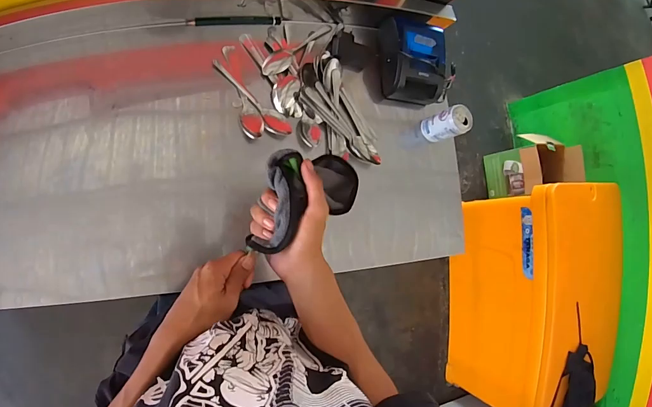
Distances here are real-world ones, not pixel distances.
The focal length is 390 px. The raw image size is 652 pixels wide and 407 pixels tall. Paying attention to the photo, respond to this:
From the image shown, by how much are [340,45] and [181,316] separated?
55.9 centimetres

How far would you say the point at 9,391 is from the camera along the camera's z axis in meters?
1.09

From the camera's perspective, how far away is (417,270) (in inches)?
64.81

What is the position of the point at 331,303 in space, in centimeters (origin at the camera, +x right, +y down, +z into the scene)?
(0.8, 11.0, 42.0)

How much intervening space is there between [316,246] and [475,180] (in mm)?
1627

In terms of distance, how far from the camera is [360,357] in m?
0.41

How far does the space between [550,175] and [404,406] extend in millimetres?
1565

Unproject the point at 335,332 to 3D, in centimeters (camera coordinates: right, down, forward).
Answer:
(1.3, 14.0, 41.2)

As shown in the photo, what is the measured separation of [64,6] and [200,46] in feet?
0.86

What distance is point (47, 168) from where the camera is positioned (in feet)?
1.89

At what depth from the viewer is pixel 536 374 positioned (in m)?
1.16

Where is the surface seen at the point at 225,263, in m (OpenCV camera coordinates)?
(-0.111, 0.066, 0.418)

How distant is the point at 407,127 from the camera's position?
2.490ft

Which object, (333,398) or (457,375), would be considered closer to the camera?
(333,398)

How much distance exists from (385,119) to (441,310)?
49.17 inches

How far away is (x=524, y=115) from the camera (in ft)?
6.22

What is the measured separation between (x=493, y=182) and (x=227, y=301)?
171.6 centimetres

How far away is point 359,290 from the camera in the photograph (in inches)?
60.66

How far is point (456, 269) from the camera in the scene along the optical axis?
5.579 ft
